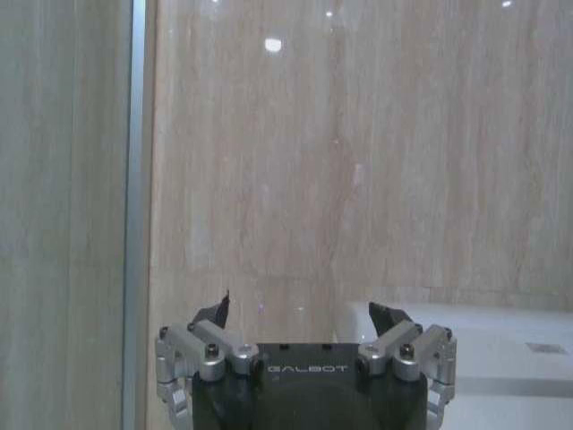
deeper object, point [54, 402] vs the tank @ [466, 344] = Point [54, 402].
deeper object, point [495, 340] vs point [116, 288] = Point [116, 288].
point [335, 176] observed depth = 0.578 m.
